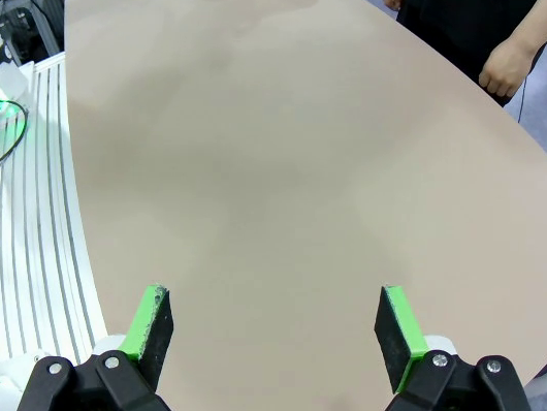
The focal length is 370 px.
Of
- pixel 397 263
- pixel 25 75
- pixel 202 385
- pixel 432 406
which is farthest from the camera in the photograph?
pixel 25 75

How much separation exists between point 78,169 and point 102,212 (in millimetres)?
86

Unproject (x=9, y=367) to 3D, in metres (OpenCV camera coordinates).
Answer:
(-0.379, 0.237, 0.407)

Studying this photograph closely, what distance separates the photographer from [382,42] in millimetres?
573

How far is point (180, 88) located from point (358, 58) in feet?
0.916

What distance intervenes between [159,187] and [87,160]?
0.122 m

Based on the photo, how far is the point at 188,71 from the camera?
0.537m

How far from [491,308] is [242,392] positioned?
0.254 meters

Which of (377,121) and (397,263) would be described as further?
(377,121)

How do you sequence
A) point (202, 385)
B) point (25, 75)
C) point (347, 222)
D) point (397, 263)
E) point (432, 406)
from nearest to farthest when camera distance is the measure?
point (432, 406), point (202, 385), point (397, 263), point (347, 222), point (25, 75)

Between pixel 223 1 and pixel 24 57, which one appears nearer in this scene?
pixel 223 1

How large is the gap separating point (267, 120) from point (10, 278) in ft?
1.602

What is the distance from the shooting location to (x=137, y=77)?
1.760ft

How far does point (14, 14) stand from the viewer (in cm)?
170.9

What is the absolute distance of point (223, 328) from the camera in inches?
12.72

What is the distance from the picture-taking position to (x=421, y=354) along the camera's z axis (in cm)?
9.5

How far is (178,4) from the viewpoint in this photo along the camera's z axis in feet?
2.228

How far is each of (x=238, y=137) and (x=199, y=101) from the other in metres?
0.094

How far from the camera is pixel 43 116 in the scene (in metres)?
0.723

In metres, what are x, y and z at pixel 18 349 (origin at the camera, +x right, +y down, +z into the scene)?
(-0.381, 0.219, 0.437)

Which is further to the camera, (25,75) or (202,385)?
(25,75)

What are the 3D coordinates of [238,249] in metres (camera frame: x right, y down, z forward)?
(-0.034, 0.044, 0.369)

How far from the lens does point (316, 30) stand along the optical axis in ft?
1.951
